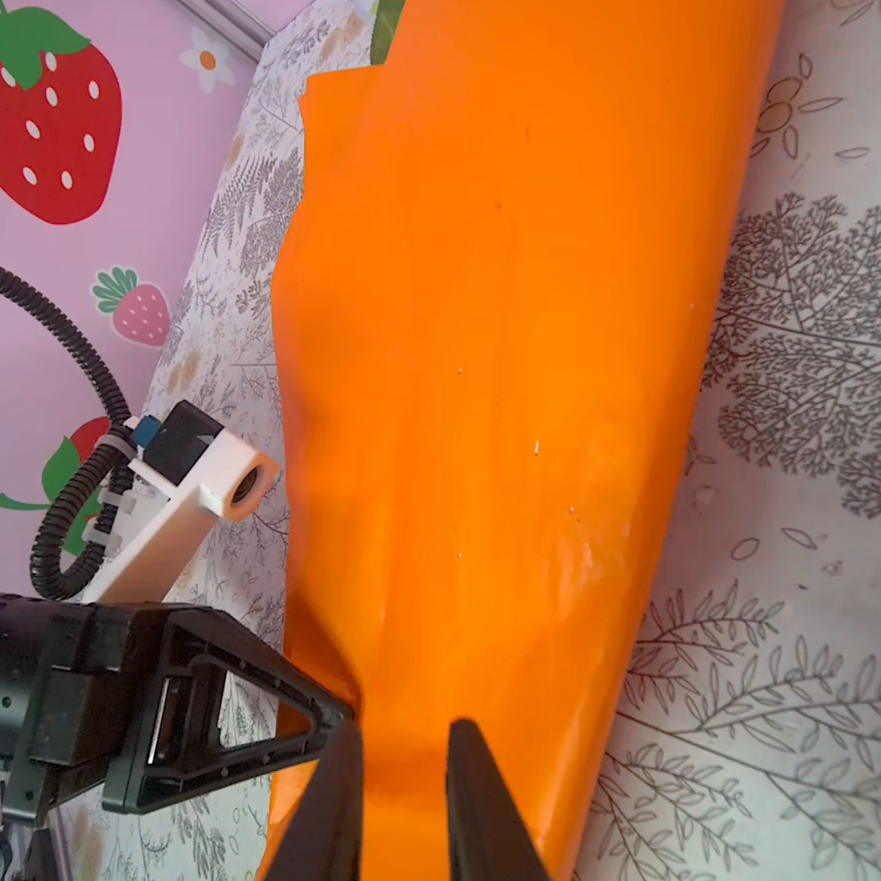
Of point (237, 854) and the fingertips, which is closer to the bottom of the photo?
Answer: point (237, 854)
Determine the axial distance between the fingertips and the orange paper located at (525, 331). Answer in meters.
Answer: approximately 0.100 m
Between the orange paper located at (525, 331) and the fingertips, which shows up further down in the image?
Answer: the fingertips
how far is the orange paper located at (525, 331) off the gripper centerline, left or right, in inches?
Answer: 1.5 in to the right
